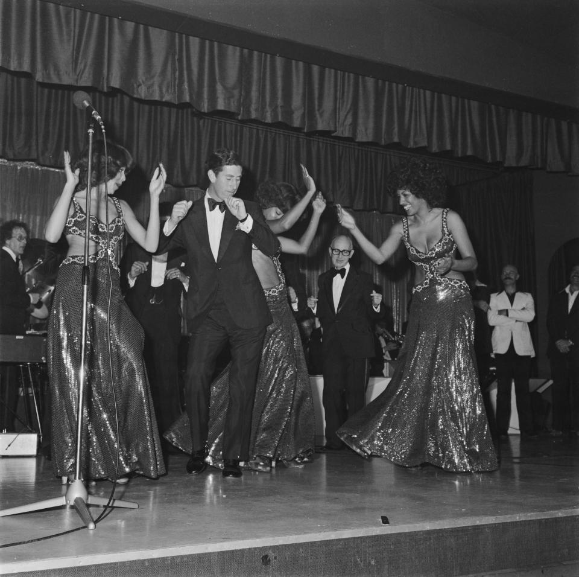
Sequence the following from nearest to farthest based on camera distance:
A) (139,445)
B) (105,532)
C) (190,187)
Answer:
1. (105,532)
2. (139,445)
3. (190,187)

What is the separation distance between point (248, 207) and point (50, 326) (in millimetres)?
1310

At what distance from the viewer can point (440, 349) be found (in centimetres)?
442

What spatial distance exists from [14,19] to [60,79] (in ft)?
1.63

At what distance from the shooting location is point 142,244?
3.93m

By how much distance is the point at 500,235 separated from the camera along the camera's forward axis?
10.3 meters

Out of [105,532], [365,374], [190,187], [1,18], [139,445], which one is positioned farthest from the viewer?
[190,187]

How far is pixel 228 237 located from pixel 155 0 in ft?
7.62

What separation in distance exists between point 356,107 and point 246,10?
145 centimetres

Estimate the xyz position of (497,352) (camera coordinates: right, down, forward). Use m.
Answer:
(2.30, 0.71, 7.74)

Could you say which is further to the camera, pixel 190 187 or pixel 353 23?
pixel 190 187

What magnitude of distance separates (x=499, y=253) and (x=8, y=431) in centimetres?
727

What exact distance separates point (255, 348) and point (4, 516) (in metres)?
1.68

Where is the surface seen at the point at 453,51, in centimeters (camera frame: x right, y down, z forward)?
(160, -232, 687)

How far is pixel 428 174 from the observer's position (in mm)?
4547

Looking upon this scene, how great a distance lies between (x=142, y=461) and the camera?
148 inches

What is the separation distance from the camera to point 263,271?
15.1ft

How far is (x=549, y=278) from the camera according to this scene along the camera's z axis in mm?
9680

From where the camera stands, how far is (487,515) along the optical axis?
298 cm

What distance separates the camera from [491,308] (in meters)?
8.13

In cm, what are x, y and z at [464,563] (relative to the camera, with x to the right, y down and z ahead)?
(71, 111, 283)

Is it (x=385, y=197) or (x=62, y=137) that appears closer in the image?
(x=62, y=137)

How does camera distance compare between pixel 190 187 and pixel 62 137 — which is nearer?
pixel 62 137
